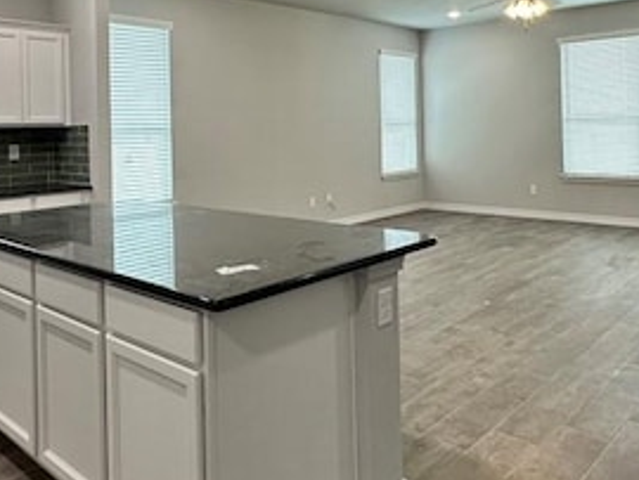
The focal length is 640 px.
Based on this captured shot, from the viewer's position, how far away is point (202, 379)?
1.82 metres

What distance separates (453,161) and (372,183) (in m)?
1.36

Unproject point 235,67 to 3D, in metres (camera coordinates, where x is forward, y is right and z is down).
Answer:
(6.78, -0.93, -1.92)

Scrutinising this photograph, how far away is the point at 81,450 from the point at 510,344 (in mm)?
2564

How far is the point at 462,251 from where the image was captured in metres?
6.60

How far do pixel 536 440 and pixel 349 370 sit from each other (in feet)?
3.75

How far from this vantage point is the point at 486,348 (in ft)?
13.0

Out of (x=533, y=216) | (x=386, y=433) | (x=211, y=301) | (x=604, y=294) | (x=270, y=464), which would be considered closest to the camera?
(x=211, y=301)

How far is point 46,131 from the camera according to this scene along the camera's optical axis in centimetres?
522

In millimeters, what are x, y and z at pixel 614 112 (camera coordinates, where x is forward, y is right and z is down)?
(7707, 3556, -1594)

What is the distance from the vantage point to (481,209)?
9.15m

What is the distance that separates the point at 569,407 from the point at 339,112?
5548mm

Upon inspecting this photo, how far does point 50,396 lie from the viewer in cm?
250

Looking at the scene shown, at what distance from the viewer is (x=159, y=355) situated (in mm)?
1940

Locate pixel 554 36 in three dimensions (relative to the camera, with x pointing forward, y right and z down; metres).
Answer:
(7.96, 3.01, -2.64)

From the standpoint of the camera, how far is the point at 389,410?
240cm

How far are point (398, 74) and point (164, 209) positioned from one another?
630cm

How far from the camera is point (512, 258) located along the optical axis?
20.5ft

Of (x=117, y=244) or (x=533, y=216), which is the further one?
(x=533, y=216)

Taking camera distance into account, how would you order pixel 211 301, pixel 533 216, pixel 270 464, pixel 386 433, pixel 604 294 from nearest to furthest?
pixel 211 301 < pixel 270 464 < pixel 386 433 < pixel 604 294 < pixel 533 216

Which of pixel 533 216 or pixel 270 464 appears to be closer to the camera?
pixel 270 464

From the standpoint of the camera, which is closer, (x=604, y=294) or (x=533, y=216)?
(x=604, y=294)

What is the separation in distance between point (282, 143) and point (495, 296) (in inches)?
134
